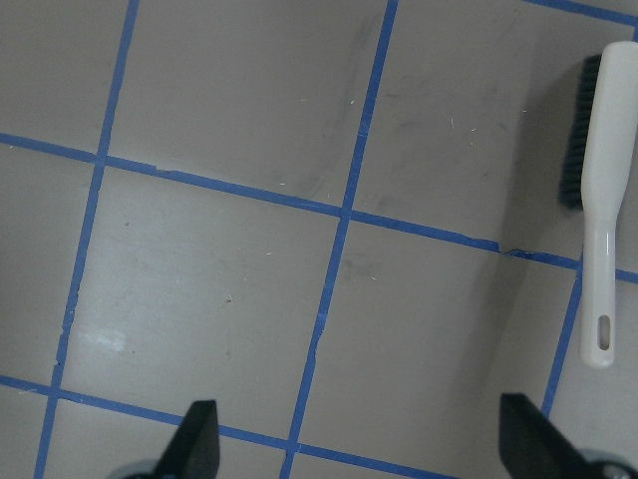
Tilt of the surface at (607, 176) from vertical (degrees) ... 86
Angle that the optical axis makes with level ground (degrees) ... 87
